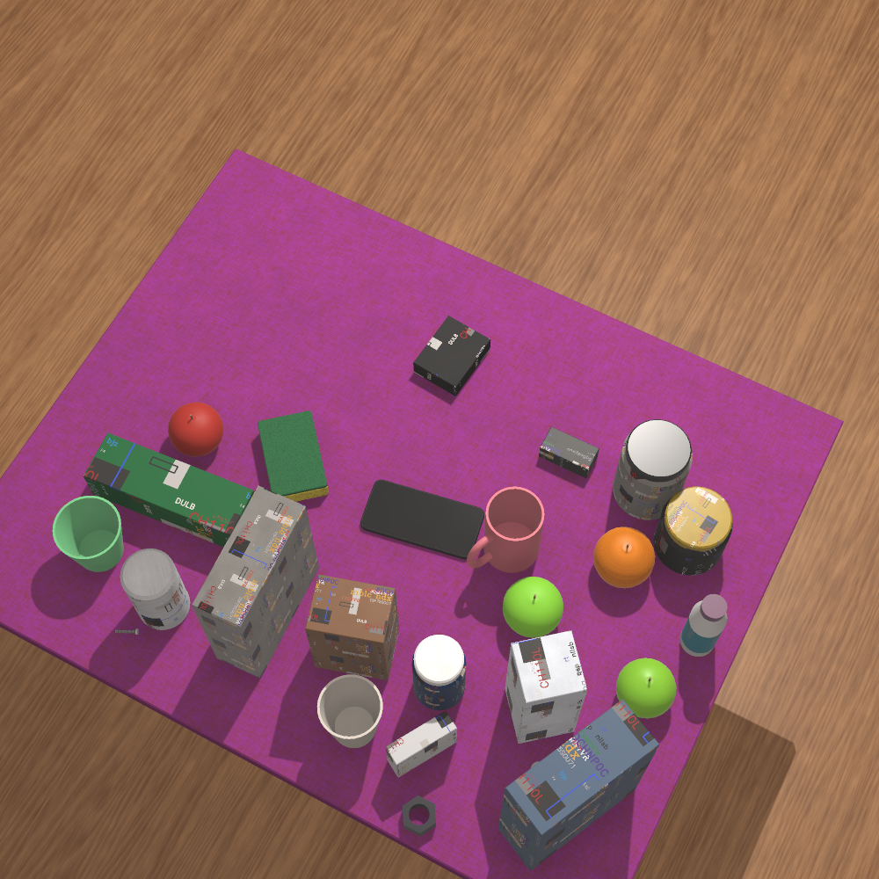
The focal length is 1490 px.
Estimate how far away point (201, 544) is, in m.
1.93
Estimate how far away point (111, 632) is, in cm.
187.6
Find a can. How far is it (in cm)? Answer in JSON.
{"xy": [155, 589], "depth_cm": 177.2}
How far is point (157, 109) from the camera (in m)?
2.99
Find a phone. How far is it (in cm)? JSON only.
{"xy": [422, 519], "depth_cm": 193.1}
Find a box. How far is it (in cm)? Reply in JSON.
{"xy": [352, 627], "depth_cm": 171.7}
